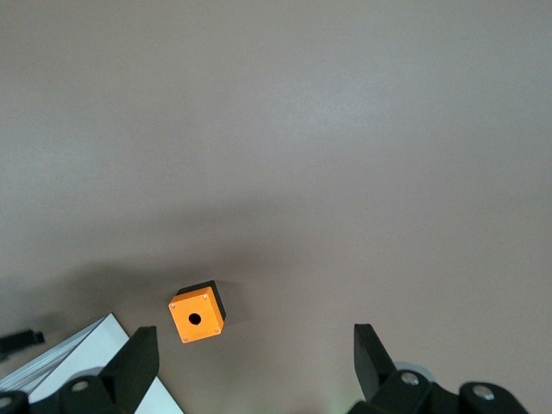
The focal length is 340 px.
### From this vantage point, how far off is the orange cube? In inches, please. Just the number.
22.8

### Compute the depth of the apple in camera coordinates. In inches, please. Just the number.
Not visible.

